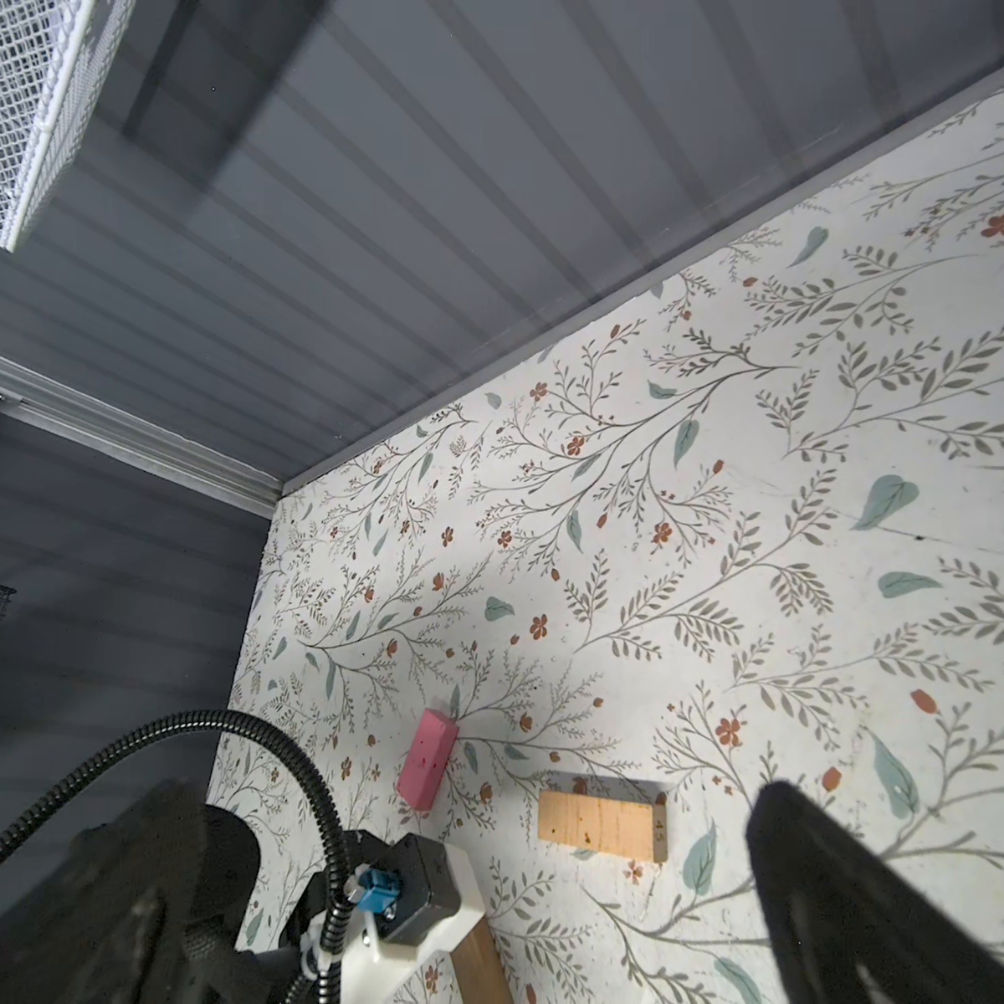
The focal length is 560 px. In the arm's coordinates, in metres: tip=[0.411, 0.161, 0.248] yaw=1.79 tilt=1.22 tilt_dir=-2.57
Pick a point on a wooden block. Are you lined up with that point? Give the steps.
Wooden block: at (580, 821)
Going straight down, the gripper lands at: (865, 865)
Offset right in the image: about -0.132 m
Offset up in the image: about 0.025 m
Image right, in the arm's axes = (cos(yaw), sin(yaw)) = (cos(1.79), sin(1.79)) = (-0.217, 0.976)
Image up, in the arm's axes = (-sin(yaw), cos(yaw)) = (-0.976, -0.217)
Move = offset right * image right + offset up * image up = -0.132 * (-0.217, 0.976) + 0.025 * (-0.976, -0.217) = (0.004, -0.134) m
New position = tip + move = (0.411, 0.161) + (0.004, -0.134) = (0.415, 0.027) m
Length of the move = sqrt(0.004^2 + (-0.134)^2) = 0.134 m
Lined up (within 0.02 m)? 0.134 >= 0.02, so no
